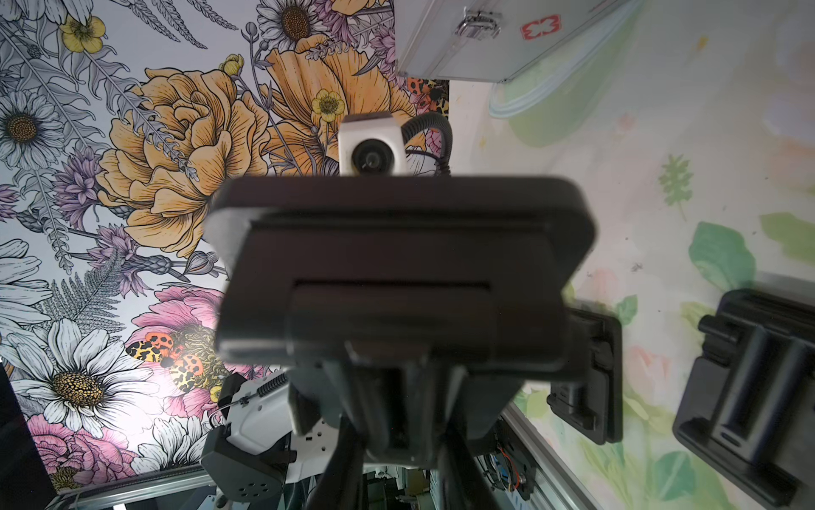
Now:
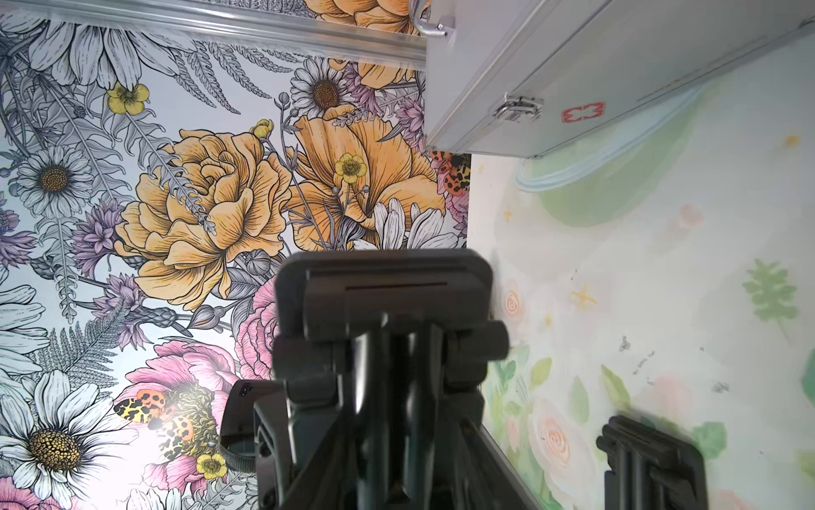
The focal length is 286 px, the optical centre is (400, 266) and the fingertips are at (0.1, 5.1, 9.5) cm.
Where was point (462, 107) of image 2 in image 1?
[426, 27]
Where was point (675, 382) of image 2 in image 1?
[606, 271]
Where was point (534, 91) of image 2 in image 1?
[490, 4]
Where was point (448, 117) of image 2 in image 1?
[415, 37]
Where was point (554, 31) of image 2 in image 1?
out of view
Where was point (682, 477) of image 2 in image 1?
[604, 340]
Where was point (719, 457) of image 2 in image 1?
[632, 321]
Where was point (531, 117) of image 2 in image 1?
[491, 33]
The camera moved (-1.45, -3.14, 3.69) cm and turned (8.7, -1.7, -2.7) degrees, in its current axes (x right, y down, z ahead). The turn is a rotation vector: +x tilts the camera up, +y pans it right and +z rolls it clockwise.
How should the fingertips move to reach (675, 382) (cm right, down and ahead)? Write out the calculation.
In image 1: (606, 271)
Lens distortion: small, but non-square pixels can throw off triangulation
Depth ~ 22.6 cm
Right of the camera ~ 21.9 cm
Down from the camera ~ 8.6 cm
From the fingertips = (right, down, depth) - fingertips = (21.9, 8.6, 22.6) - (0.1, 5.1, 9.5) = (21.8, 3.5, 13.1) cm
Would closing now pinch that exact spot? no
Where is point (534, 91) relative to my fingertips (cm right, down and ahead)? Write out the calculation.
In image 1: (490, 4)
Lens distortion: small
Corrected for the turn = (490, 4) rotated by (-8.7, 1.7, 2.7) degrees = (499, 77)
Parallax in x = 499 - 534 = -35 px
Pixels from centre = 499 - 400 = 99 px
Depth = (focal length * move right - pixels from centre * move ahead) / parallax = (286 * (-1.45) - 99 * 3.69) / (-35) = (-414.7 - 365.31) / (-35) = -780.01 / (-35) = 22.3 cm
Right of the camera ~ 10.5 cm
Down from the camera ~ -12.8 cm
From the fingertips = (right, down, depth) - fingertips = (10.5, -12.8, 22.3) - (0.1, 5.1, 9.5) = (10.4, -17.9, 12.8) cm
Would closing now pinch that exact spot? no
